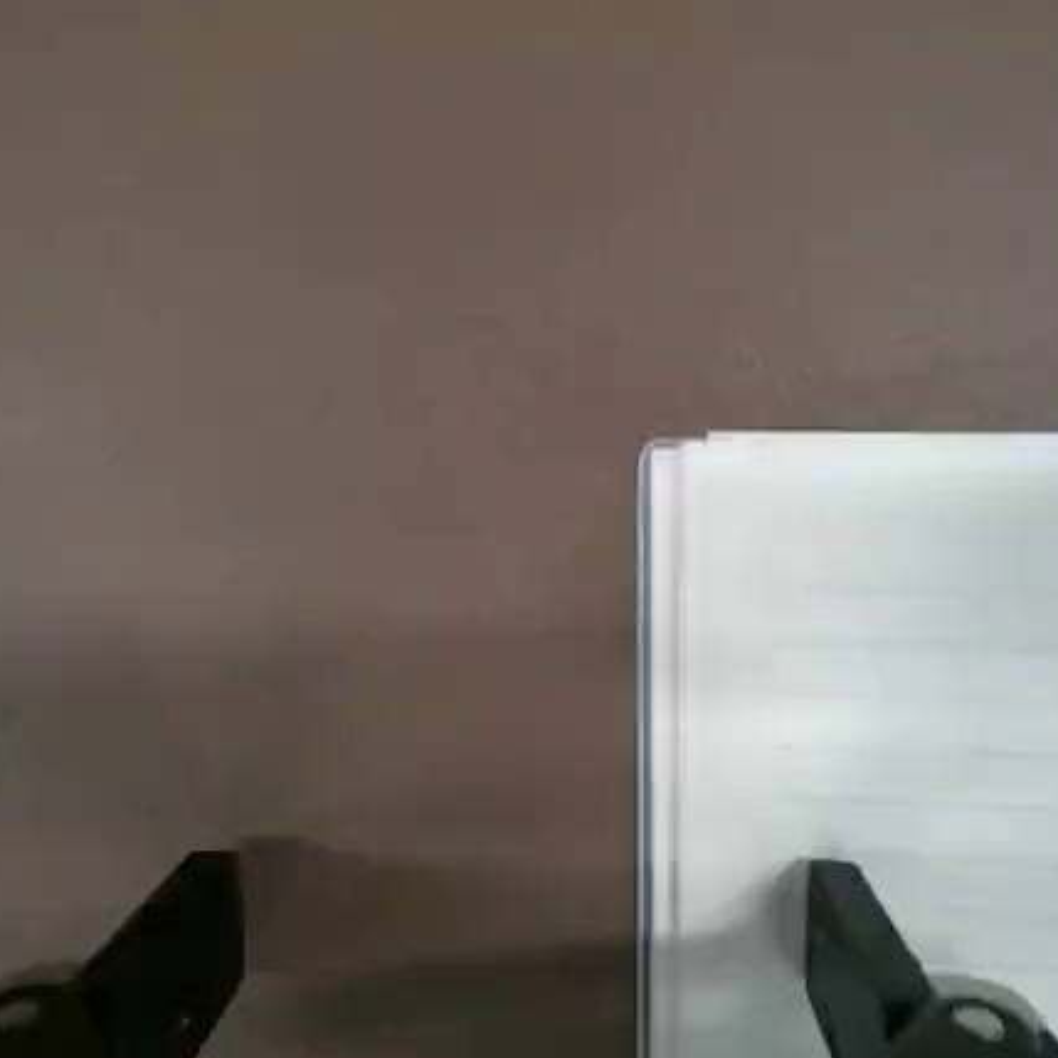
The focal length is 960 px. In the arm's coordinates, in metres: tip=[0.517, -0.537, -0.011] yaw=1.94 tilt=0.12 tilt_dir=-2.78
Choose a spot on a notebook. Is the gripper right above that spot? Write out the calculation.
Notebook: at (1037, 679)
Spot straight below the gripper: (528, 868)
Gap right in the picture ≈ 0.079 m
Gap up in the picture ≈ 0.032 m
Picture right, in the arm's axes = (cos(yaw), sin(yaw)) = (cos(1.94), sin(1.94)) = (-0.361, 0.933)
Picture up, in the arm's axes = (-sin(yaw), cos(yaw)) = (-0.933, -0.361)
Move = gap right × picture right + gap up × picture up = 0.079 × (-0.361, 0.933) + 0.032 × (-0.933, -0.361) = (-0.058, 0.062) m
Goal = tip + move = (0.517, -0.537) + (-0.058, 0.062) = (0.459, -0.475) m
Length of the move = √((-0.058)² + 0.062²) = 0.085 m
Lined up (within 0.02 m)? 0.085 ≥ 0.02, so no
